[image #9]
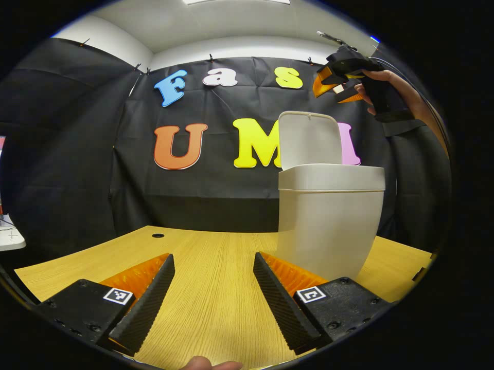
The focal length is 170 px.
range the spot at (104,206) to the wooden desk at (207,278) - 27.6 in.
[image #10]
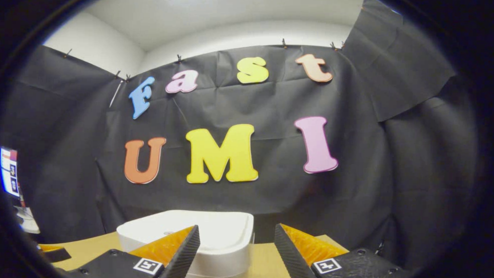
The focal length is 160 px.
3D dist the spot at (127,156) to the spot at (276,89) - 39.9 in.
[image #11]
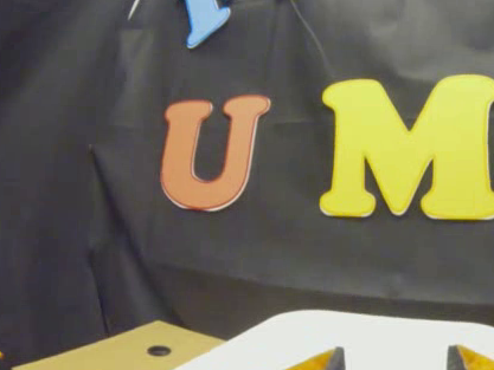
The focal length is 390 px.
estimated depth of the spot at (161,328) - 37.1 in.
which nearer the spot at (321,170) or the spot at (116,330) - The spot at (321,170).
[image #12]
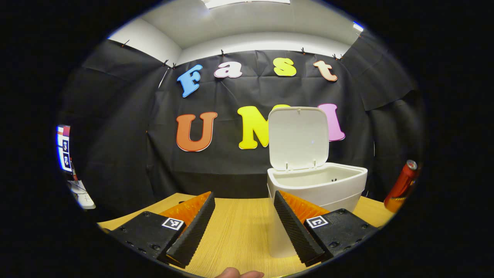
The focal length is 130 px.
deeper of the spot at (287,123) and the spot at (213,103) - The spot at (213,103).
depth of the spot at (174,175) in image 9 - 29.2 in.
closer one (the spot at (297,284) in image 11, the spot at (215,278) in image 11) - The spot at (297,284) in image 11.
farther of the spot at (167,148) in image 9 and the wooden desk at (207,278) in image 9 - The spot at (167,148) in image 9.
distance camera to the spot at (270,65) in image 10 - 35.9 in.
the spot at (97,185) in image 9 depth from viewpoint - 21.9 in.
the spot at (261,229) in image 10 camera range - 24.6 in.
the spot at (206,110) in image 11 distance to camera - 37.7 in.
